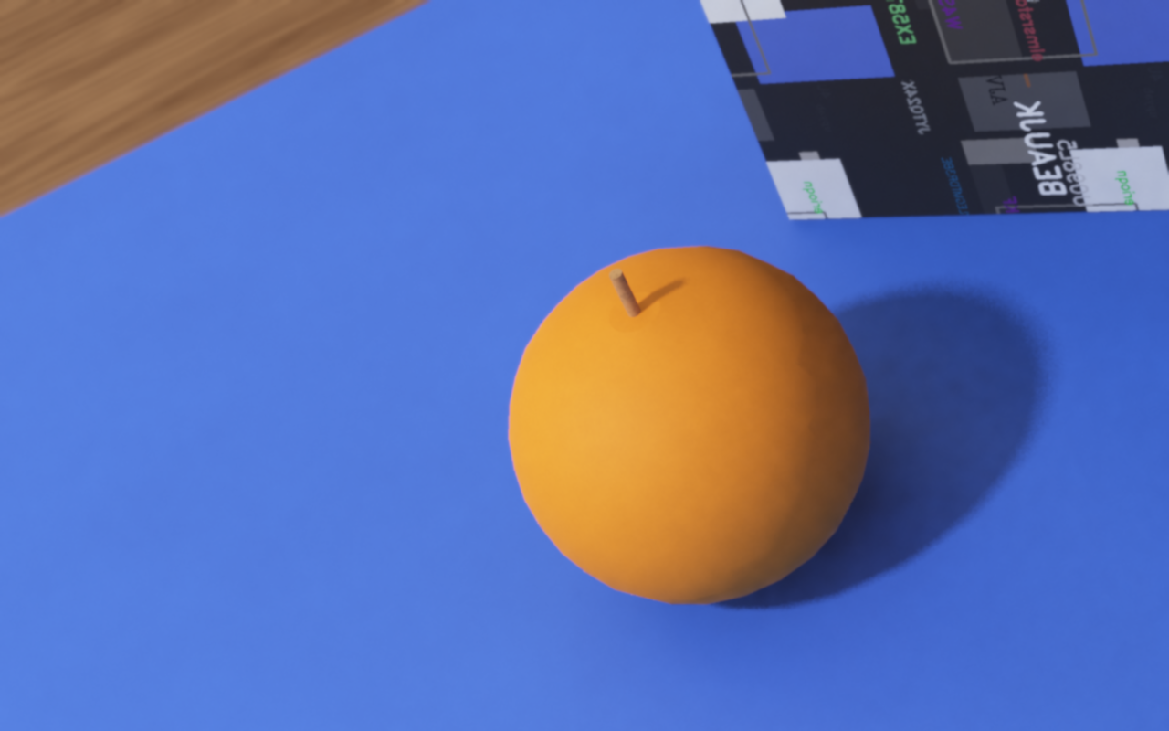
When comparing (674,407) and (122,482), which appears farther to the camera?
(122,482)

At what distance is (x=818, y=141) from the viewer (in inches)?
19.66

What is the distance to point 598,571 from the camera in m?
0.434

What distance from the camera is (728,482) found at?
41.4cm

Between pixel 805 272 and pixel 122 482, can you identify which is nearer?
pixel 805 272

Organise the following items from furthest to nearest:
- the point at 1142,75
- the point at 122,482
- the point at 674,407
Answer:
the point at 122,482
the point at 1142,75
the point at 674,407

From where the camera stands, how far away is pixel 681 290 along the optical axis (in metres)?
0.426

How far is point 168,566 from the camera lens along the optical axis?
20.39 inches

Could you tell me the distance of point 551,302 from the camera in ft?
1.745

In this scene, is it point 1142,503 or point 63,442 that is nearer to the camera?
point 1142,503

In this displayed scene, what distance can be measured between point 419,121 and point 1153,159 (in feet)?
0.656

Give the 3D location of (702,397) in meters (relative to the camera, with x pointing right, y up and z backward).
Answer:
(0.021, -0.006, -0.413)

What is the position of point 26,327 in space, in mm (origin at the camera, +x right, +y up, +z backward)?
(-142, 10, -596)

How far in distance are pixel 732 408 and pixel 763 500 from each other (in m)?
0.018

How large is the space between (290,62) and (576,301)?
148.0 centimetres

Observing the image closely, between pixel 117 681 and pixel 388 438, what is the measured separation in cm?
7.9

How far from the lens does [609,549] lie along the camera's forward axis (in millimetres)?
425

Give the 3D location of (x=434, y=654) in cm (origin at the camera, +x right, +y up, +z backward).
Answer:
(-3.0, -5.8, -47.3)

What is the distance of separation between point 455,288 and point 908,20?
135mm

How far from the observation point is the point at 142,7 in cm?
201.7

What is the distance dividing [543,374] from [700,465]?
3.6 cm

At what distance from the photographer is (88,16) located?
203.9cm

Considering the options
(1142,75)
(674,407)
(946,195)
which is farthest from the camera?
(946,195)
